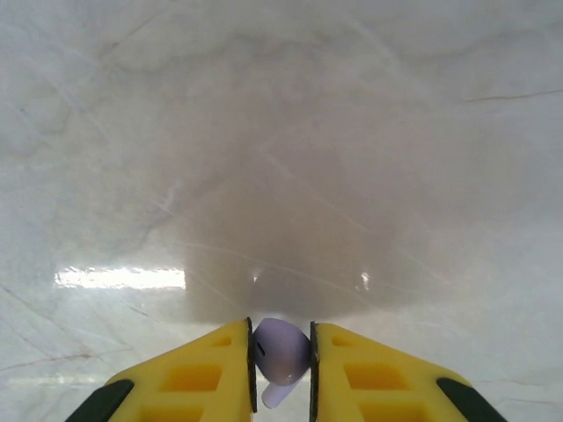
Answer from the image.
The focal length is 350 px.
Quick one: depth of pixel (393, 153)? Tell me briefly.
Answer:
8.4 centimeters, roughly.
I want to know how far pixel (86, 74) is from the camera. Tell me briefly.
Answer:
Roughly 7.3 centimeters.
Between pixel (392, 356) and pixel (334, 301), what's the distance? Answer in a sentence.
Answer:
My estimate is 3.1 centimeters.
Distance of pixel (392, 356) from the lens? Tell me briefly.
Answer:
7.0 centimeters.
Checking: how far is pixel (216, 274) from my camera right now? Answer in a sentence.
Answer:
The camera is 9.4 centimeters from pixel (216, 274).
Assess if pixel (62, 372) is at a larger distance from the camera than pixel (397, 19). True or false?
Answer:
True.
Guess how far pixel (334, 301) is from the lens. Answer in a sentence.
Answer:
I'd estimate 9.9 centimeters.
